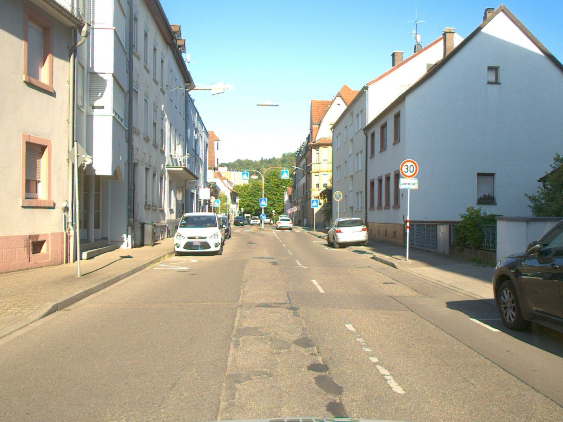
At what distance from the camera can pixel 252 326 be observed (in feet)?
24.7

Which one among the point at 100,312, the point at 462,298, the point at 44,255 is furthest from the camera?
the point at 44,255

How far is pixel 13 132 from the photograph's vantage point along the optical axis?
45.0ft

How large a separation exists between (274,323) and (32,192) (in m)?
9.97

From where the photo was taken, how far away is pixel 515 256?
25.8 ft

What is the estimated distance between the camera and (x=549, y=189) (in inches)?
722

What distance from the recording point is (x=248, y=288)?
1157 centimetres

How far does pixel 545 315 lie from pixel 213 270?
10000 millimetres

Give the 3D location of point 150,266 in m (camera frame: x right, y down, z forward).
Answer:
(-4.03, 1.62, 17.47)

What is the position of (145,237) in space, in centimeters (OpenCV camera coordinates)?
(-626, 116, 2621)

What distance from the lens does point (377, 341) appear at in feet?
22.5

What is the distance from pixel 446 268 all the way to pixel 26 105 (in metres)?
12.2

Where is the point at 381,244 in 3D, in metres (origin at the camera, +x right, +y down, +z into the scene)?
(5.09, 1.65, 28.92)

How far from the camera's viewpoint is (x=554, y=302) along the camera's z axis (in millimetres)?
6819

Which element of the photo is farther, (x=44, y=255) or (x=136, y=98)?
(x=136, y=98)

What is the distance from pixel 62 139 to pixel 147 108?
1245cm

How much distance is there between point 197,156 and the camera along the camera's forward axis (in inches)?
2122

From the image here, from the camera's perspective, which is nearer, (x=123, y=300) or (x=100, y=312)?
(x=100, y=312)

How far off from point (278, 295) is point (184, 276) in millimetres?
4159

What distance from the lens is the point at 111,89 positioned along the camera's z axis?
1901cm

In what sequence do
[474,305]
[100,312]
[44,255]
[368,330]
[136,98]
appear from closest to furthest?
1. [368,330]
2. [100,312]
3. [474,305]
4. [44,255]
5. [136,98]

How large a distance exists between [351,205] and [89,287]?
3450cm

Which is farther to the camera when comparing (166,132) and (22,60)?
(166,132)
